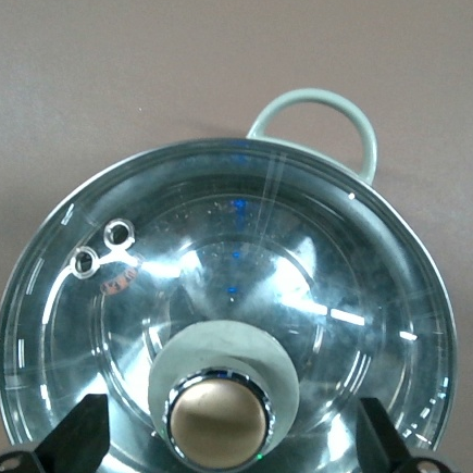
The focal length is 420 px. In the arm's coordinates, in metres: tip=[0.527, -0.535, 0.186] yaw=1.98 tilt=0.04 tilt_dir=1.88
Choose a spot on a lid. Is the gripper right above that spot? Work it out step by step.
Lid: pixel (252, 241)
Going straight down, the gripper lands at: (233, 419)
Gap right in the image ≈ 0.012 m
Gap up in the image ≈ 0.063 m
Image right, in the arm's axes = (cos(yaw), sin(yaw)) = (cos(1.98), sin(1.98)) = (-0.398, 0.917)
Image up, in the arm's axes = (-sin(yaw), cos(yaw)) = (-0.917, -0.398)
Move = gap right * image right + gap up * image up = 0.012 * (-0.398, 0.917) + 0.063 * (-0.917, -0.398) = (-0.063, -0.014) m
New position = tip + move = (0.527, -0.535) + (-0.063, -0.014) = (0.464, -0.549) m
Length of the move = sqrt((-0.063)^2 + (-0.014)^2) = 0.065 m
Lined up (within 0.02 m)? 0.065 >= 0.02, so no
